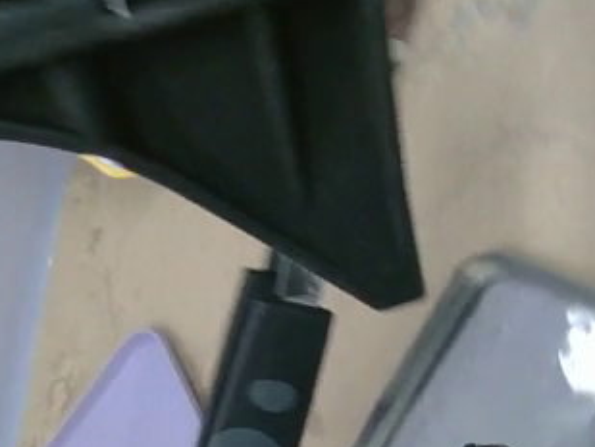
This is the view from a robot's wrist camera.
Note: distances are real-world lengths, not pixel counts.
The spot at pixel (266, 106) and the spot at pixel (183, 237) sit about 16.7 in from each other.
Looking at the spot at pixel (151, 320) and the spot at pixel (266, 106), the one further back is the spot at pixel (151, 320).
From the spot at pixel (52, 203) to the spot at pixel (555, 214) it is 19.6 in.
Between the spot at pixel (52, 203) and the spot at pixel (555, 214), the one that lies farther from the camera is the spot at pixel (52, 203).
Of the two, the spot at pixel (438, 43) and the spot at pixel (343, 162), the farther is the spot at pixel (438, 43).
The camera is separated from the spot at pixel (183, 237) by 23.2 in.
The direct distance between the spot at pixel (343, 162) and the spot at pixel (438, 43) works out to 12.8 in.
